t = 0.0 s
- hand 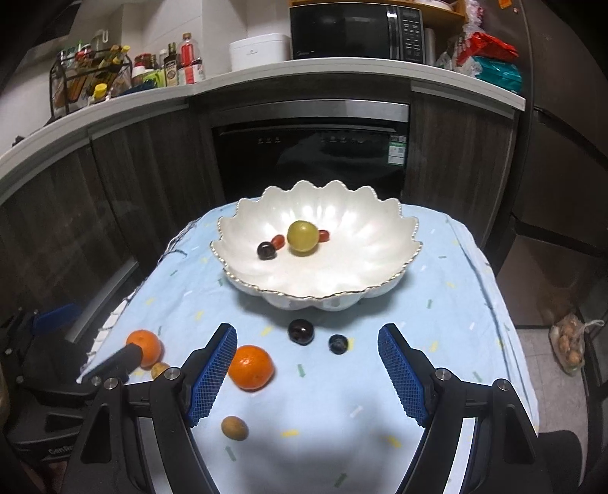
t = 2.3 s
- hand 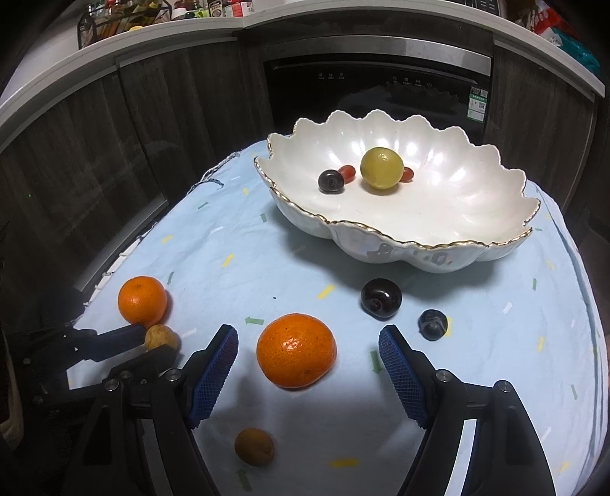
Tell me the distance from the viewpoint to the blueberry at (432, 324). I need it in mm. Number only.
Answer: 134
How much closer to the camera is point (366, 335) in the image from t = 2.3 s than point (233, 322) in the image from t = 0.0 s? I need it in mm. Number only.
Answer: 117
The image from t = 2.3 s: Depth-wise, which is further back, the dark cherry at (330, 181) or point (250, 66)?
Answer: point (250, 66)
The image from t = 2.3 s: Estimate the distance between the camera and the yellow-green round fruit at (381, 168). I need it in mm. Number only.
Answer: 215
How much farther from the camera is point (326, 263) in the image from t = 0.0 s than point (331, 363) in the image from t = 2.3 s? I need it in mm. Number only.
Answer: 210
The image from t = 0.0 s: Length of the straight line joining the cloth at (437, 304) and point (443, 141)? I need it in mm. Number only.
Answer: 462
